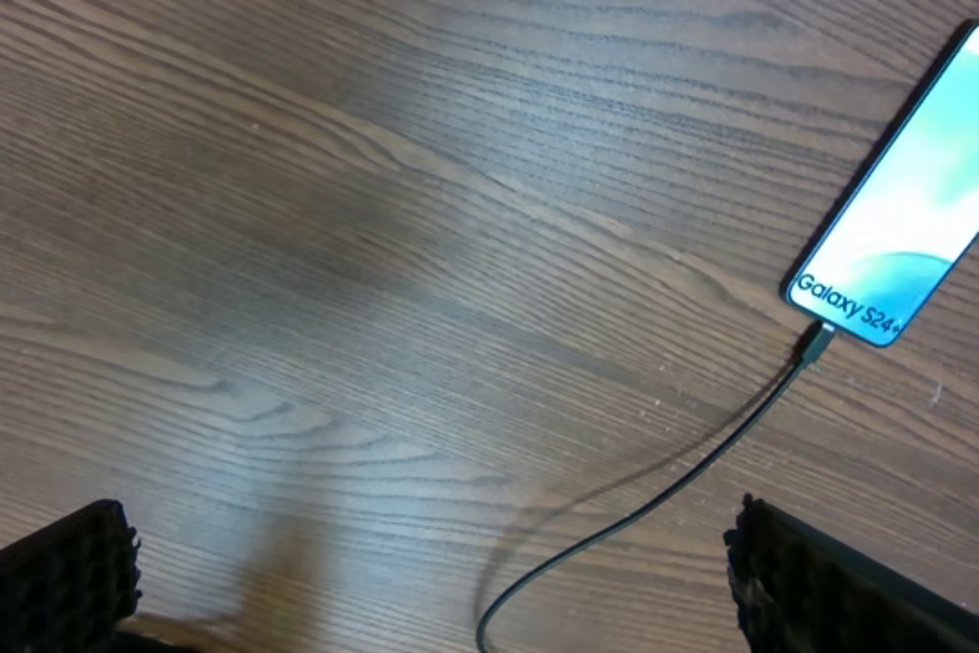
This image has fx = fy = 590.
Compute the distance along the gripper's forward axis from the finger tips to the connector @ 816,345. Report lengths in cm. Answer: Something like 23 centimetres.
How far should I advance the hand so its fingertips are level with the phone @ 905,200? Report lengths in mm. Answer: 234 millimetres more.
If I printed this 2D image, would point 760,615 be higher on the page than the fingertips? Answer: No.
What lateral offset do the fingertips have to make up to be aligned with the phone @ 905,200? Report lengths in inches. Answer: Close to 10 inches right.
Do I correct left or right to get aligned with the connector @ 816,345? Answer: Right, no doubt.
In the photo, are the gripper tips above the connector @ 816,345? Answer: No.
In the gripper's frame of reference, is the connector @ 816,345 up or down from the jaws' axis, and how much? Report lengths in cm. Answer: It's 8 centimetres down.
